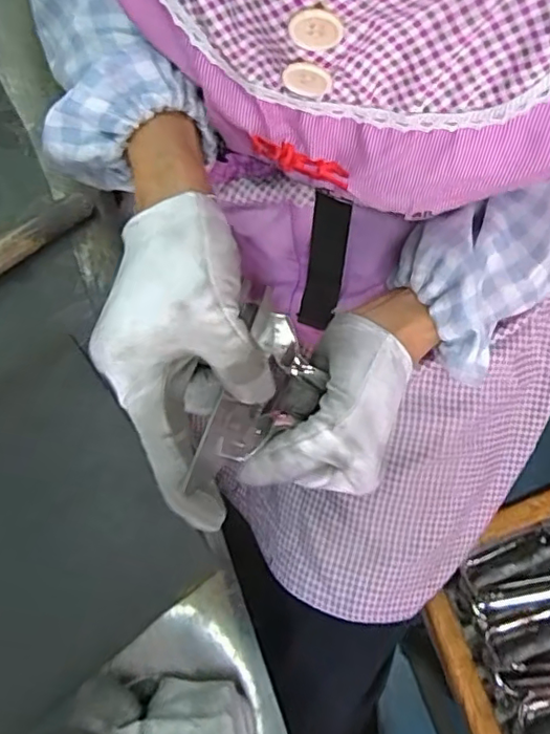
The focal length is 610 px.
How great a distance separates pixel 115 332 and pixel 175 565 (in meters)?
0.190

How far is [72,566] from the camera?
1.302 feet

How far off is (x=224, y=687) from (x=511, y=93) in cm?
31.9

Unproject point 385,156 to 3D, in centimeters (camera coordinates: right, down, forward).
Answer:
(5.1, -9.8, 26.4)

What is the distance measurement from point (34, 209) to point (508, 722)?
0.615 meters

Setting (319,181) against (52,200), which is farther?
(52,200)

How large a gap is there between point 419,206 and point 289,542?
0.319 meters

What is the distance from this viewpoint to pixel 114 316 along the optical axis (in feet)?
0.862

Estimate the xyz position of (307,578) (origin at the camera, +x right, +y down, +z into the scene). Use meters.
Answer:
(0.029, 0.158, 0.518)

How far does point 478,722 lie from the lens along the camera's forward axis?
581mm

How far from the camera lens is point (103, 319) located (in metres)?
0.265

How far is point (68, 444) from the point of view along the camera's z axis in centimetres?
41.5

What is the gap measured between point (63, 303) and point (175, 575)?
19.6 centimetres

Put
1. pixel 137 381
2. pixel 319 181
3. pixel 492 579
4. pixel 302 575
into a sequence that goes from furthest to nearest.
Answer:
pixel 492 579 > pixel 302 575 > pixel 319 181 > pixel 137 381

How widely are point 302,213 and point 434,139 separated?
13.4 centimetres

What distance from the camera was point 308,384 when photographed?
0.319 m

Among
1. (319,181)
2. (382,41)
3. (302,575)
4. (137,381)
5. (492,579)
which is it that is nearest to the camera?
(382,41)

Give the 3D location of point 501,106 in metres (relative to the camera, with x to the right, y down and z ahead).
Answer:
(0.093, -0.107, 0.227)

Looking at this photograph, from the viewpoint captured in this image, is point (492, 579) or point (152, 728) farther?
point (492, 579)

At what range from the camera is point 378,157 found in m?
0.266

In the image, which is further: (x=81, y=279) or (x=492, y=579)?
(x=492, y=579)

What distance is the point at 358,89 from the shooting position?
236 millimetres

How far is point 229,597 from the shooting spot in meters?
0.397
